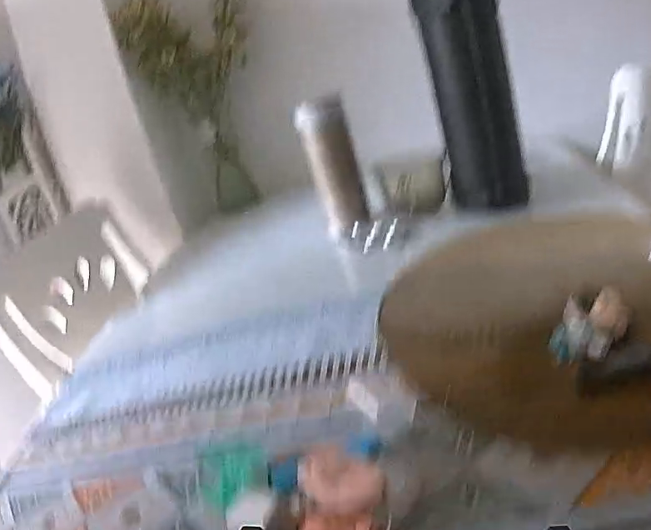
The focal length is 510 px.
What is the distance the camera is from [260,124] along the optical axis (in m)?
1.09

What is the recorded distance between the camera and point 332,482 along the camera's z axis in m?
0.27

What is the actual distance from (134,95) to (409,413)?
880mm

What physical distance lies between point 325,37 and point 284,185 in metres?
0.34

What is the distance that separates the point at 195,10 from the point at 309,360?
34.98 inches

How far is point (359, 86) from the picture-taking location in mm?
1043

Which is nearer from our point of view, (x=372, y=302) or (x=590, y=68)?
(x=372, y=302)

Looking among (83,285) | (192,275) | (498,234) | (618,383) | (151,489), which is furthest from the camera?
(83,285)

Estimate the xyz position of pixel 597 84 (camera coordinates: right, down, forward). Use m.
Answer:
(0.557, -0.431, 0.965)

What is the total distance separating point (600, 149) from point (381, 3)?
52.9 cm

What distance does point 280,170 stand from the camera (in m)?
1.13

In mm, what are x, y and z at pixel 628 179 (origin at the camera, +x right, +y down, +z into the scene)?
(526, -185, 804)

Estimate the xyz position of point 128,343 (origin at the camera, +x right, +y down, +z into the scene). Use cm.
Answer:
(-25.7, 8.9, 63.0)

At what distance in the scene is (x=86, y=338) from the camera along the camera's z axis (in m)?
0.84

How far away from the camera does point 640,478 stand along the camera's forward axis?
0.23 metres

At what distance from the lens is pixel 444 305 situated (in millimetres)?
389

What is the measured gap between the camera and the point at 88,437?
1.493 ft

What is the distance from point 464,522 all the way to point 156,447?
0.27 meters

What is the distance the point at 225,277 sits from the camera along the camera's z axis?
2.402 feet

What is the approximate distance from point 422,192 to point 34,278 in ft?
2.13

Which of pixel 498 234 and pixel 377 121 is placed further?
pixel 377 121

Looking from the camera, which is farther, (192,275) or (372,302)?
(192,275)

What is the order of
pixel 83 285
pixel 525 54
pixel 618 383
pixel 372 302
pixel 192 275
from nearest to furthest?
1. pixel 618 383
2. pixel 372 302
3. pixel 192 275
4. pixel 83 285
5. pixel 525 54
